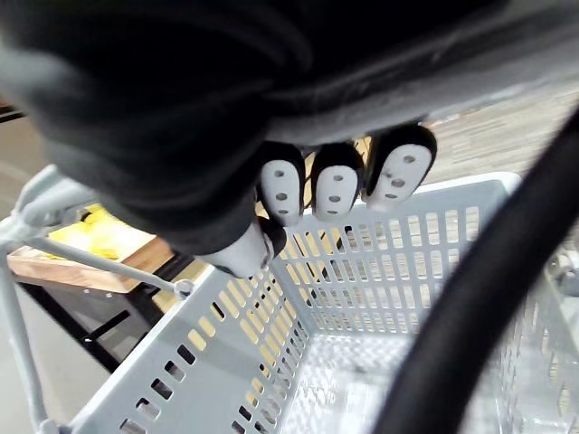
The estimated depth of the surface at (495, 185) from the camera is 8.4 inches.
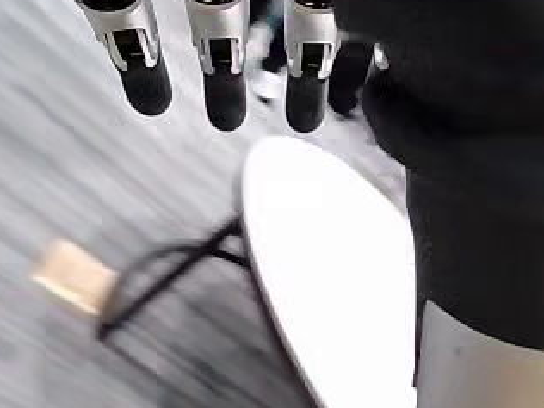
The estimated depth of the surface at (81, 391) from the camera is 29.5 inches.
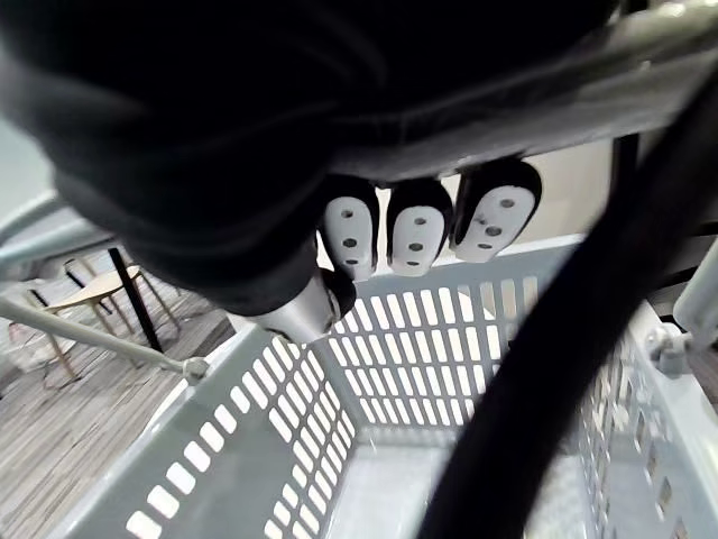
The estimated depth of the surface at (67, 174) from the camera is 2.1 inches.
